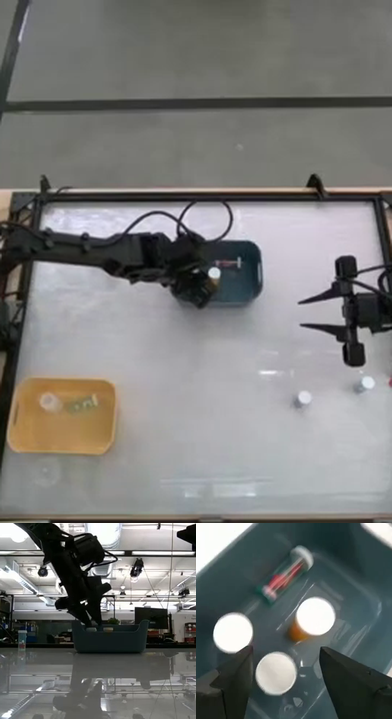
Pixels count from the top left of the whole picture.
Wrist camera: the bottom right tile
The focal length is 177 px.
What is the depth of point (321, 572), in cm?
19.6
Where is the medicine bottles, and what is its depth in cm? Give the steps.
Pixel: (276, 672)
Edge pixels: (261, 688), (291, 658)
Span in pixels = sqrt((291 - 261)**2 + (688 - 658)**2) = 42 px
True span ~ 2.7 cm
Distance from the camera = focal length * true span / span in pixels = 177 * 2.7 / 42 = 11.4 cm
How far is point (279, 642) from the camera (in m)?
0.178
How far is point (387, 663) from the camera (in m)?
0.133
